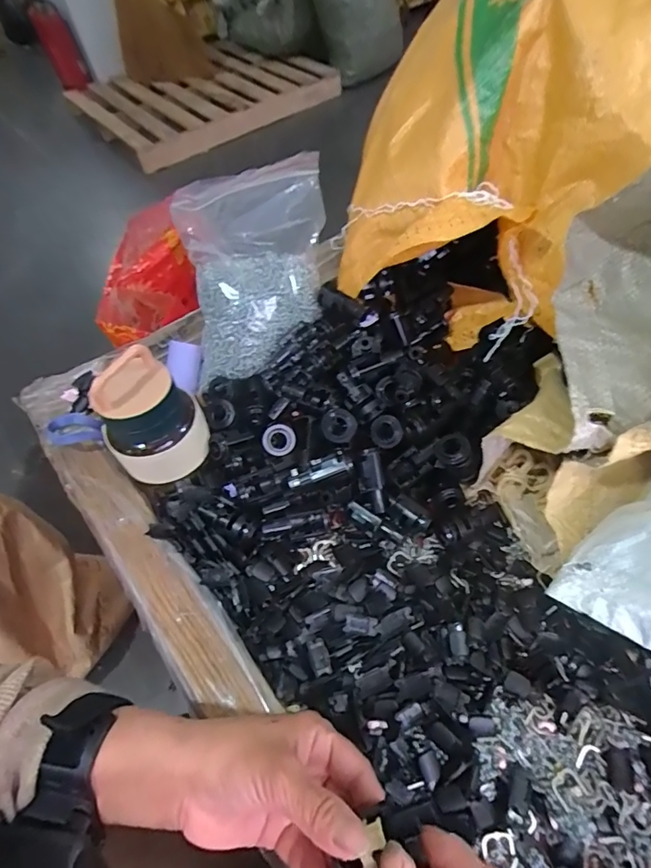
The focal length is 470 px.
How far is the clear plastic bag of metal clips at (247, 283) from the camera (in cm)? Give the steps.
Edge pixels: (247, 170), (247, 377)
Physical size ≈ 18.9 cm
Size in pixels = 377 - 170 = 207 px
Depth = focal length * physical size / size in pixels = 470 * 18.9 / 207 = 42.9 cm
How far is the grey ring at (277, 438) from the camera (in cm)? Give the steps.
Edge pixels: (261, 440), (296, 440)
Physical size ≈ 3.1 cm
Size in pixels = 296 - 261 = 35 px
Depth = focal length * physical size / size in pixels = 470 * 3.1 / 35 = 41.6 cm
